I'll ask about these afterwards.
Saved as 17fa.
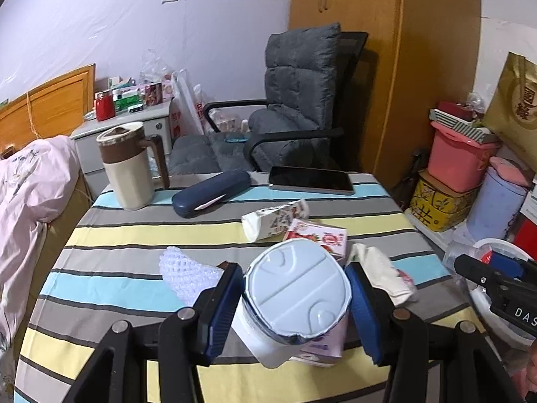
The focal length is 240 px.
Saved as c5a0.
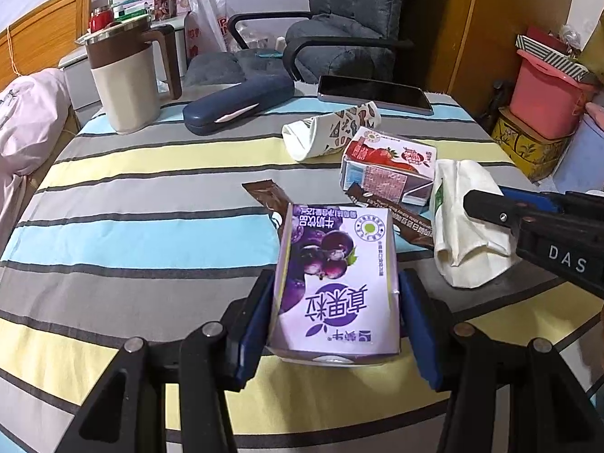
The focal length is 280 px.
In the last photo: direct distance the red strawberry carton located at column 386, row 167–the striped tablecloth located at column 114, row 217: 22.3 cm
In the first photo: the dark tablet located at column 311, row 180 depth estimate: 44.6 cm
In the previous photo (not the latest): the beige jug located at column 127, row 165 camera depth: 29.4 cm
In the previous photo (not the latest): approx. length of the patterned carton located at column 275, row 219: 9.2 cm
